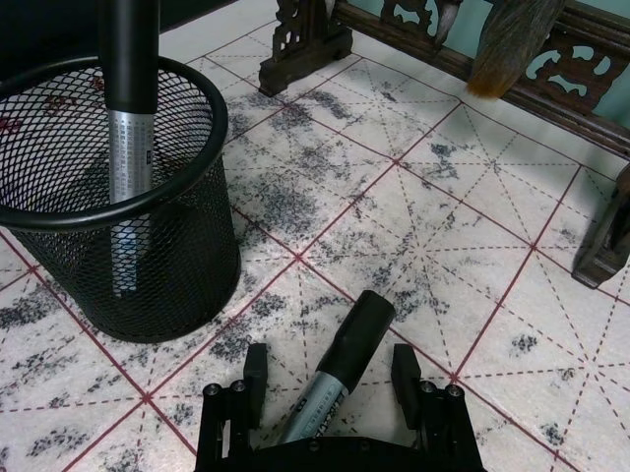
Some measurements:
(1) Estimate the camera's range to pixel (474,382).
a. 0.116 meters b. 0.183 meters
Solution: b
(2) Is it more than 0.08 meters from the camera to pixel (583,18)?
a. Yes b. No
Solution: a
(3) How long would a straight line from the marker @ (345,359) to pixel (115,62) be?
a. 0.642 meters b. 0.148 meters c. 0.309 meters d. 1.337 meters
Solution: b
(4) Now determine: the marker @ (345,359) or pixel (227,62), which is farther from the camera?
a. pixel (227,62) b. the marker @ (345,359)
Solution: a
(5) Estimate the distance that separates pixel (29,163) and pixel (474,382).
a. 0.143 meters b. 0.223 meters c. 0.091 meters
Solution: b
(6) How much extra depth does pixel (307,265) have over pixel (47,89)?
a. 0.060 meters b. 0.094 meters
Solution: a
